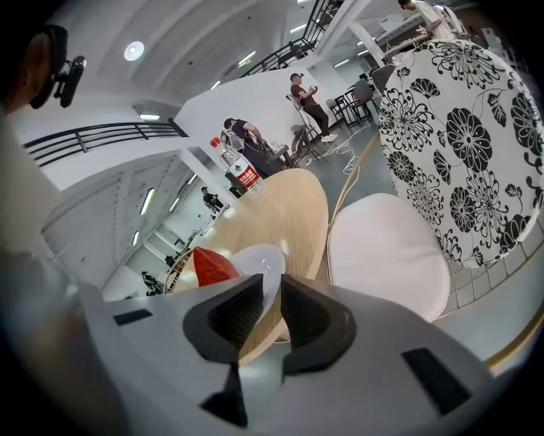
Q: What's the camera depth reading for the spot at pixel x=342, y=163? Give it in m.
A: I'd estimate 1.55 m.
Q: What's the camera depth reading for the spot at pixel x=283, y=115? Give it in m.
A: I'd estimate 2.79 m.
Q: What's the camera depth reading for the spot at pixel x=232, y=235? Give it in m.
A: I'd estimate 0.30 m.
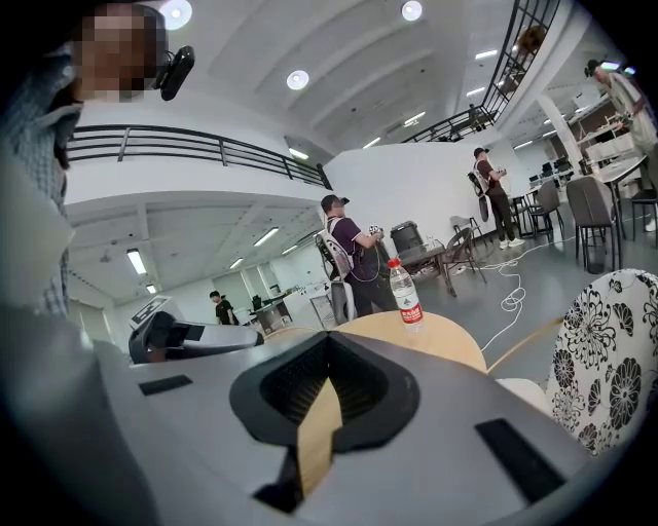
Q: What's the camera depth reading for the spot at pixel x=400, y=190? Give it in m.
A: I'd estimate 3.09 m.
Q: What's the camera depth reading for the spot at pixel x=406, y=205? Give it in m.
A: I'd estimate 3.08 m.
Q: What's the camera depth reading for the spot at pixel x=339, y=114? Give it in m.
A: I'd estimate 3.93 m.
